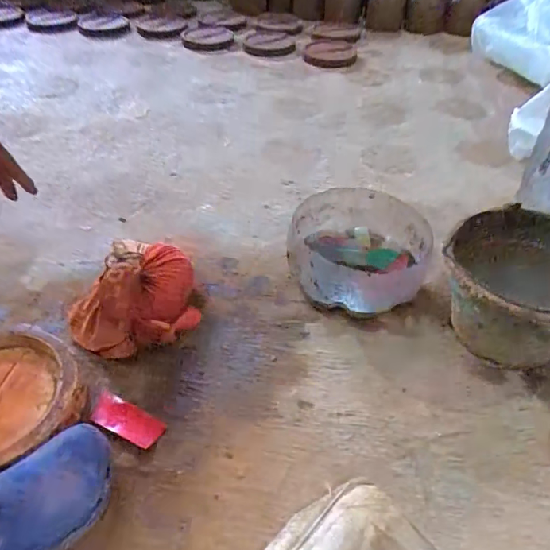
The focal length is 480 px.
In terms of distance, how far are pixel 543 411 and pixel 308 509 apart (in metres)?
0.368

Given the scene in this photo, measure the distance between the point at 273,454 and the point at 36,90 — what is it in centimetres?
134.8

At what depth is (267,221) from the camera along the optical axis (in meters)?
1.016

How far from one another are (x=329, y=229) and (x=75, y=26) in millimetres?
1594

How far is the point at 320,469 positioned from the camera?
634 millimetres

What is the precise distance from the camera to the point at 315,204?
91.5 centimetres

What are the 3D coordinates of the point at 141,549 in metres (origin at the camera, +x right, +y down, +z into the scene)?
(-0.154, 0.316, 0.549)

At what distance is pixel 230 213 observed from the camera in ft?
3.398

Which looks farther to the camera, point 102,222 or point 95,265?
point 102,222

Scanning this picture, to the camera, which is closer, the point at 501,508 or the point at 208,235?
the point at 501,508

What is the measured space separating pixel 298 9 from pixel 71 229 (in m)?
1.291

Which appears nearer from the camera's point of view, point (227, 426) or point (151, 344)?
point (227, 426)

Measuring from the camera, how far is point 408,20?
6.372 feet

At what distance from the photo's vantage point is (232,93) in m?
1.394

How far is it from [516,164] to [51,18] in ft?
6.071

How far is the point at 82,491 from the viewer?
1.846 ft

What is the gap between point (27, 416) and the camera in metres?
0.644

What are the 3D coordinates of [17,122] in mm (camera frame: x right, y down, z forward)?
(-690, -410, 1278)

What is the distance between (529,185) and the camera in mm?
930

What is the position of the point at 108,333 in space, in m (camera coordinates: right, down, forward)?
(-0.259, 0.091, 0.743)

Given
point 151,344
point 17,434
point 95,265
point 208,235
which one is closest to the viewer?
point 17,434

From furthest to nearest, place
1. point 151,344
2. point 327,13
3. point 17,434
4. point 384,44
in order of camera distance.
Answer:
point 327,13 → point 384,44 → point 151,344 → point 17,434

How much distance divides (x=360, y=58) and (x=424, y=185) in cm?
50.3
